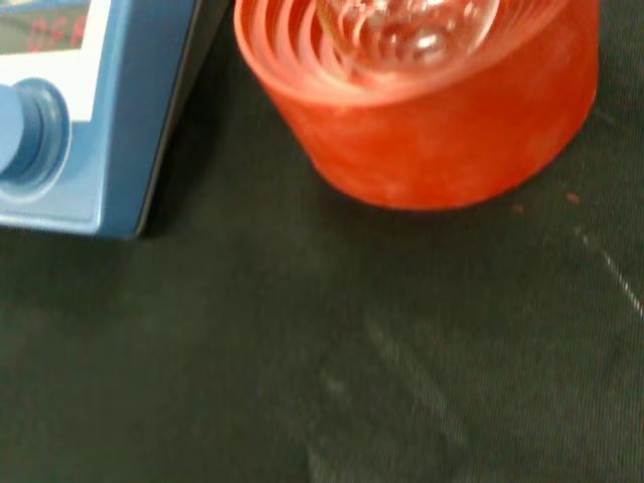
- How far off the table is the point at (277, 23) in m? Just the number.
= 0.039
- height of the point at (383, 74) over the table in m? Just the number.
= 0.026
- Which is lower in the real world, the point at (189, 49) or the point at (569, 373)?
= point at (569, 373)
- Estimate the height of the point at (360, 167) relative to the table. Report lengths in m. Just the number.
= 0.019
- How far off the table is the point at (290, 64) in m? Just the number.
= 0.039
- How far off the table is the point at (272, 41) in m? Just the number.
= 0.039
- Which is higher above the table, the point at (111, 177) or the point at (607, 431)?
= point at (111, 177)
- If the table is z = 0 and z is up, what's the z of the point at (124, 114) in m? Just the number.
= 0.034
